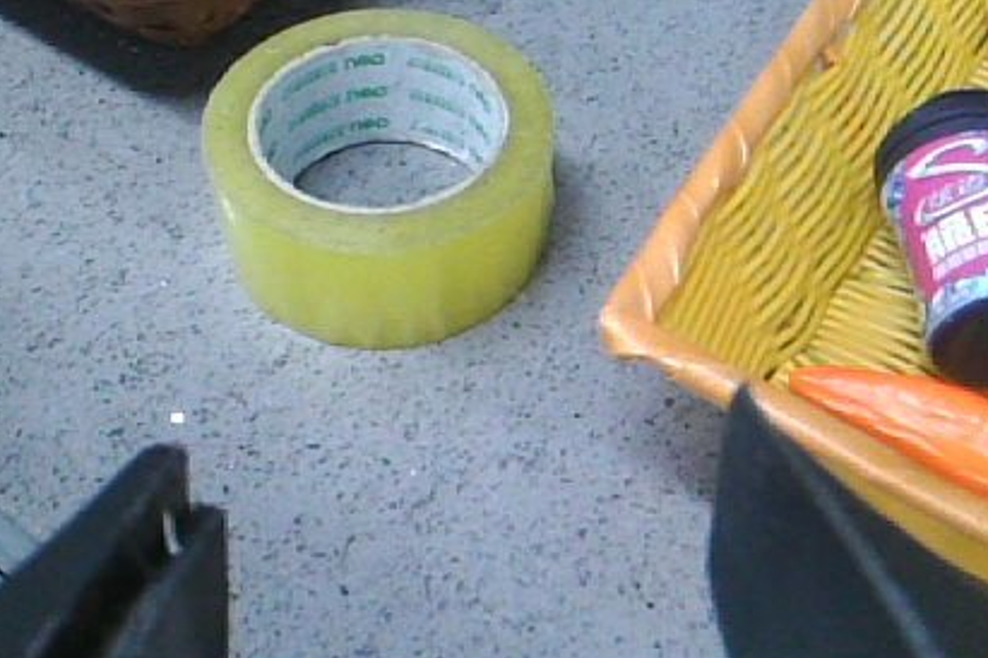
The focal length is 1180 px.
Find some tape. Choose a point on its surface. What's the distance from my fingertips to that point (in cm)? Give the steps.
Where the fingertips would meet: at (467, 522), depth ≈ 11.7 cm
Tape: at (356, 274), depth ≈ 34.5 cm
Ahead = object depth − fingertip depth = 34.5 − 11.7 = 22.8 cm
Right of the fingertips ≈ -2.7 cm
Down from the fingertips ≈ -0.9 cm
Total distance = √(ahead² + right² + down²) = √(22.8² + (-2.7)² + (-0.9)²) = 23.0 cm
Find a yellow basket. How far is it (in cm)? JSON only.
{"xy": [768, 272], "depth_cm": 34.4}
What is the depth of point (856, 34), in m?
0.39
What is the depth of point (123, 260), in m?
0.40
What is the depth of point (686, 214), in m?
0.32
